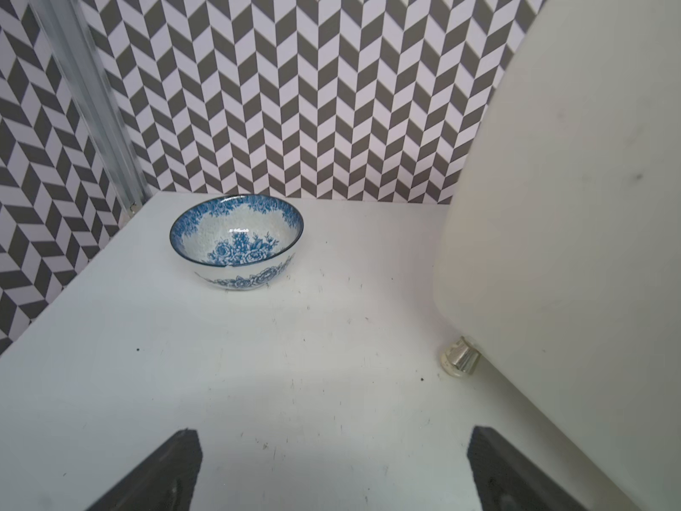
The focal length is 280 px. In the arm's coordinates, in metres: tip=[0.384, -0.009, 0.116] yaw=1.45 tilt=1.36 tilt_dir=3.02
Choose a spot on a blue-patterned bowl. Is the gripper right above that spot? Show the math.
Blue-patterned bowl: pixel (235, 235)
Where the gripper would land: below the image
Error right in the image ≈ -0.089 m
Error up in the image ≈ 0.226 m
Image right, in the arm's axes = (cos(yaw), sin(yaw)) = (cos(1.45), sin(1.45)) = (0.121, 0.993)
Image up, in the arm's axes = (-sin(yaw), cos(yaw)) = (-0.993, 0.121)
Move = error right · image right + error up · image up = -0.089 · (0.121, 0.993) + 0.226 · (-0.993, 0.121) = (-0.235, -0.061) m
Target = tip + move = (0.384, -0.009) + (-0.235, -0.061) = (0.149, -0.070) m
Distance to move = √((-0.235)² + (-0.061)²) = 0.243 m
Lined up (within 0.02 m)? 0.243 ≥ 0.02, so no
